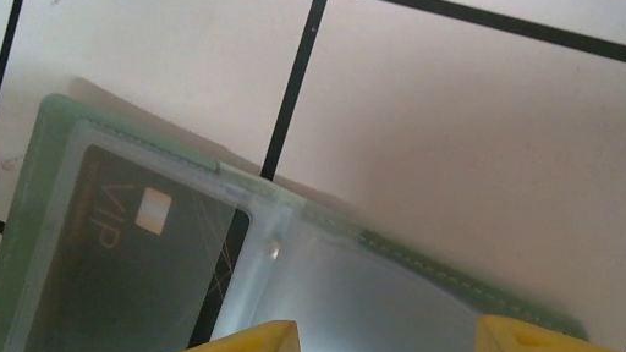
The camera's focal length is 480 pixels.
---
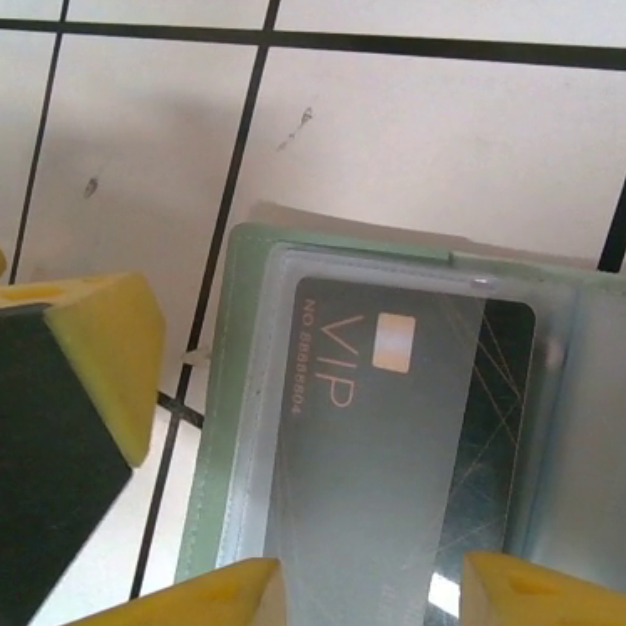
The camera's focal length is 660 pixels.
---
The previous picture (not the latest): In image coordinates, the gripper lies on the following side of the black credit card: right.
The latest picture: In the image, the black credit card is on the right.
